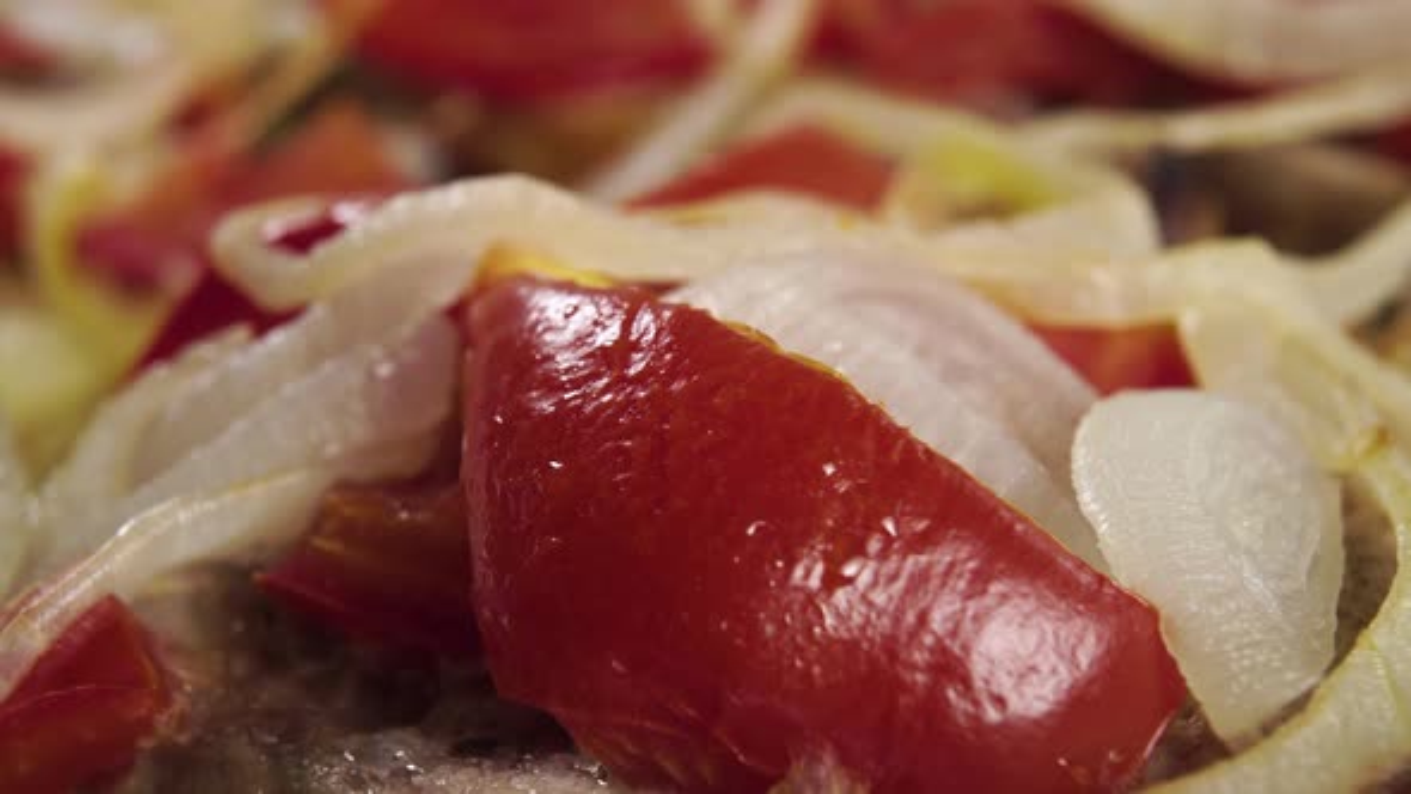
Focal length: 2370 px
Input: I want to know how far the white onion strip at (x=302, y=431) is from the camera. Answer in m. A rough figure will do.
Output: ~0.11 m
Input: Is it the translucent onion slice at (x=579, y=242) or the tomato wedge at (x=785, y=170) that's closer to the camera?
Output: The translucent onion slice
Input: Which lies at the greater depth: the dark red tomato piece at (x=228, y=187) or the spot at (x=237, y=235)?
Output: The dark red tomato piece at (x=228, y=187)
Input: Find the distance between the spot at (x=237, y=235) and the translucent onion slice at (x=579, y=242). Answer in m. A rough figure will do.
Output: ~0.02 m
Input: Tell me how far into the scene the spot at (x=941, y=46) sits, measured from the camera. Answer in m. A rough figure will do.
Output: ~0.16 m
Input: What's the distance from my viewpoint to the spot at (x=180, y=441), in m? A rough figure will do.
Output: ~0.11 m
